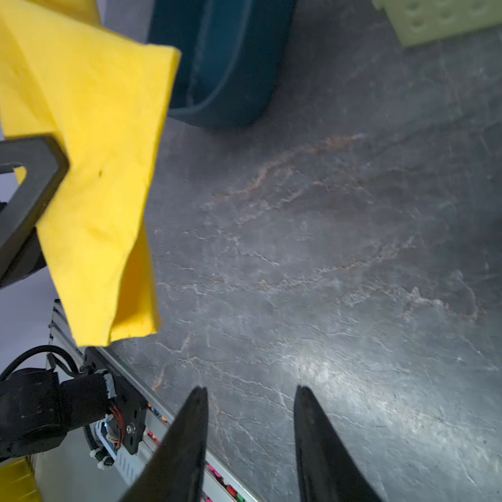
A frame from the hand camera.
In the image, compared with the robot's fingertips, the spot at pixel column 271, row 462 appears lower.
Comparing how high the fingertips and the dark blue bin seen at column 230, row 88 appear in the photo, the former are lower.
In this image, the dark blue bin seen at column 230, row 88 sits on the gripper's left.
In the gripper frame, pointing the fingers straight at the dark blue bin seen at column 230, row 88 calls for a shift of 1.3 cm left and 8.9 cm up.
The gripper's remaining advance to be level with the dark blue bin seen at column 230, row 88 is 19.8 cm.
